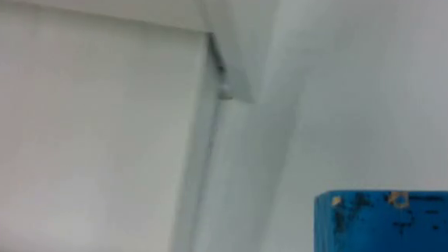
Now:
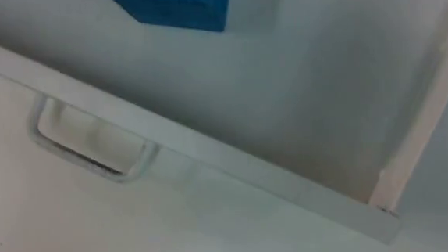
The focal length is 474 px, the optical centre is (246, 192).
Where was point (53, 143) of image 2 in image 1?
out of view
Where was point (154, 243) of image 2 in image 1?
out of view
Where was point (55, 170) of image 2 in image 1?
out of view
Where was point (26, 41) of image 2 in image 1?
out of view
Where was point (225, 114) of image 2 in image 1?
out of view
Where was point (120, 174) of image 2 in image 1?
out of view
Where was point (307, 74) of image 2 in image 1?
[107, 218]
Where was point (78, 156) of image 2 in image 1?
out of view
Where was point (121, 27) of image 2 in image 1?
out of view
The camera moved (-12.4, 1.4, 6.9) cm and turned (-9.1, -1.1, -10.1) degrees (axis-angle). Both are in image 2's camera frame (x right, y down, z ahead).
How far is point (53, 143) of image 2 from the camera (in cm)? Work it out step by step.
Match in image 1: out of view, so can't triangulate
Depth ≈ 27.7 cm
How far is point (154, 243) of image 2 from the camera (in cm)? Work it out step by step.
Match in image 1: out of view, so can't triangulate
Depth ≈ 27.3 cm
